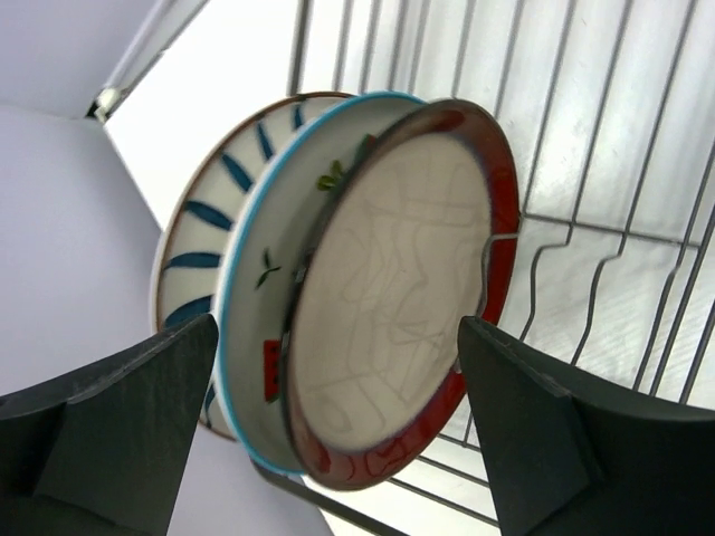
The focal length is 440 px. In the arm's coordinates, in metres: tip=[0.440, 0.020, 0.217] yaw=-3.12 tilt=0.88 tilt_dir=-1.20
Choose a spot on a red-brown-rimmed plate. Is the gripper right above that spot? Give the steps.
Red-brown-rimmed plate: at (390, 303)
Spot straight below the gripper: (403, 297)
Gap right in the picture: about -0.005 m
Gap up in the picture: about -0.002 m
Picture right, in the arm's axes = (cos(yaw), sin(yaw)) = (cos(-3.12), sin(-3.12)) = (-1.000, -0.022)
Picture up, in the arm's axes = (-sin(yaw), cos(yaw)) = (0.022, -1.000)
Move = gap right * picture right + gap up * picture up = -0.005 * (-1.000, -0.022) + (-0.002) * (0.022, -1.000) = (0.005, 0.002) m
New position = tip + move = (0.440, 0.020) + (0.005, 0.002) = (0.445, 0.022) m
Length of the move = sqrt(0.005^2 + 0.002^2) = 0.005 m
Lined up (within 0.02 m)? 0.005 < 0.02, so yes
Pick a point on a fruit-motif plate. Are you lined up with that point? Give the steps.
Fruit-motif plate: at (263, 303)
Spot straight below the gripper: (403, 297)
Gap right in the picture: about -0.045 m
Gap up in the picture: about 0.002 m
Picture right, in the arm's axes = (cos(yaw), sin(yaw)) = (cos(-3.12), sin(-3.12)) = (-1.000, -0.022)
Picture up, in the arm's axes = (-sin(yaw), cos(yaw)) = (0.022, -1.000)
Move = gap right * picture right + gap up * picture up = -0.045 * (-1.000, -0.022) + 0.002 * (0.022, -1.000) = (0.045, -0.001) m
New position = tip + move = (0.440, 0.020) + (0.045, -0.001) = (0.485, 0.019) m
Length of the move = sqrt(0.045^2 + (-0.001)^2) = 0.045 m
Lined up (within 0.02 m)? 0.045 >= 0.02, so no
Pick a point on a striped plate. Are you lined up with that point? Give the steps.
Striped plate: at (196, 240)
Spot straight below the gripper: (403, 297)
Gap right in the picture: about -0.076 m
Gap up in the picture: about 0.029 m
Picture right, in the arm's axes = (cos(yaw), sin(yaw)) = (cos(-3.12), sin(-3.12)) = (-1.000, -0.022)
Picture up, in the arm's axes = (-sin(yaw), cos(yaw)) = (0.022, -1.000)
Move = gap right * picture right + gap up * picture up = -0.076 * (-1.000, -0.022) + 0.029 * (0.022, -1.000) = (0.077, -0.027) m
New position = tip + move = (0.440, 0.020) + (0.077, -0.027) = (0.517, -0.007) m
Length of the move = sqrt(0.077^2 + (-0.027)^2) = 0.082 m
Lined up (within 0.02 m)? 0.082 >= 0.02, so no
